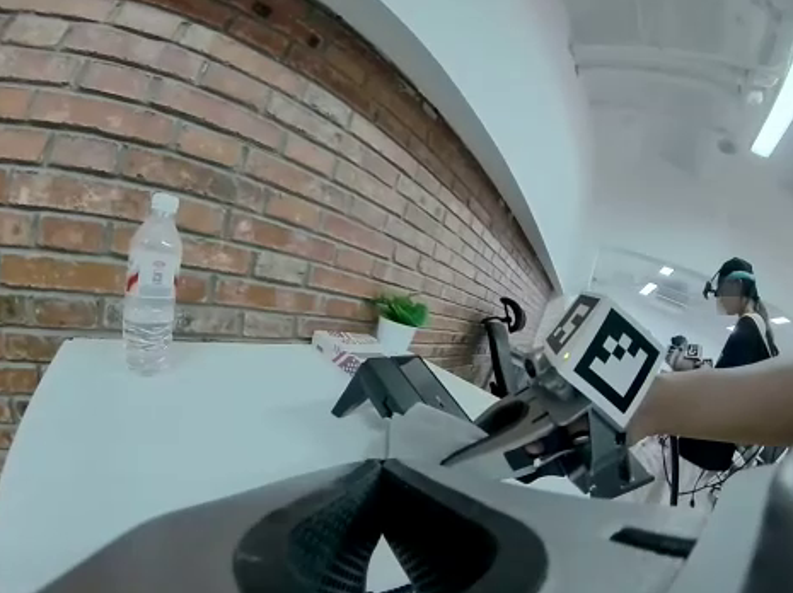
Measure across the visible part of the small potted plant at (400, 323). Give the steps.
True span ≈ 12.0 cm
Opposite edges: (379, 326), (425, 320)
Apparent span = √((425 - 379)² + (326 - 320)²) = 46 px
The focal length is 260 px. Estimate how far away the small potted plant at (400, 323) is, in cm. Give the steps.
Distance = focal length × true span / apparent span = 260 × 12.0 / 46 = 67.8 cm
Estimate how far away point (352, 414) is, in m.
0.364
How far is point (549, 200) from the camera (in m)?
1.103
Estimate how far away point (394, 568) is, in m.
0.155
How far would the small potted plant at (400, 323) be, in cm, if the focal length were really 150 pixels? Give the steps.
Distance = focal length × true span / apparent span = 150 × 12.0 / 46 = 39.1 cm
